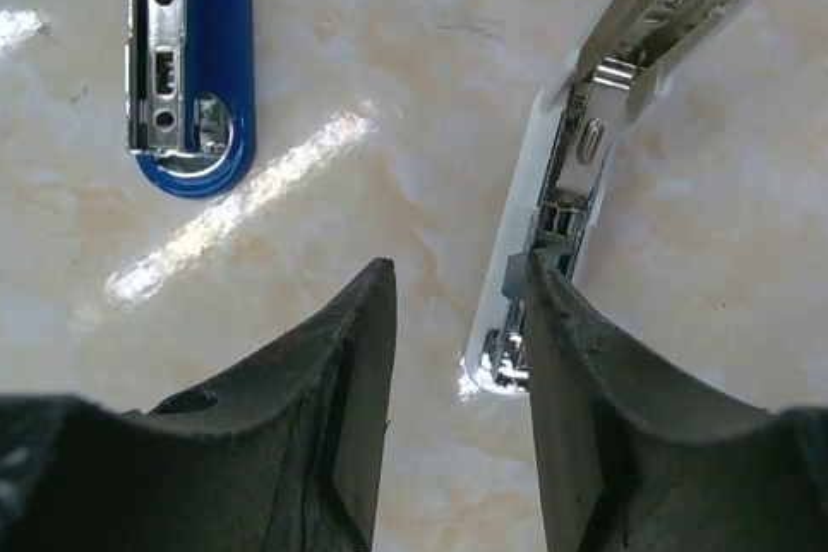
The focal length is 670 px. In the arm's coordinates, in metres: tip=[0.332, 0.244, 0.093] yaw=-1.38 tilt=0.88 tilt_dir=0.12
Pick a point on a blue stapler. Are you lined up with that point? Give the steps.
Blue stapler: pixel (191, 6)
Where the gripper would land if lowered straight down: (444, 240)
Error right in the image ≈ -0.075 m
Error up in the image ≈ 0.070 m
Image right, in the arm's axes = (cos(yaw), sin(yaw)) = (cos(-1.38), sin(-1.38)) = (0.190, -0.982)
Image up, in the arm's axes = (-sin(yaw), cos(yaw)) = (0.982, 0.190)
Move = error right · image right + error up · image up = -0.075 · (0.190, -0.982) + 0.070 · (0.982, 0.190) = (0.054, 0.087) m
Goal = tip + move = (0.332, 0.244) + (0.054, 0.087) = (0.386, 0.331) m
Length of the move = √(0.054² + 0.087²) = 0.102 m
Lined up (within 0.02 m)? 0.102 ≥ 0.02, so no
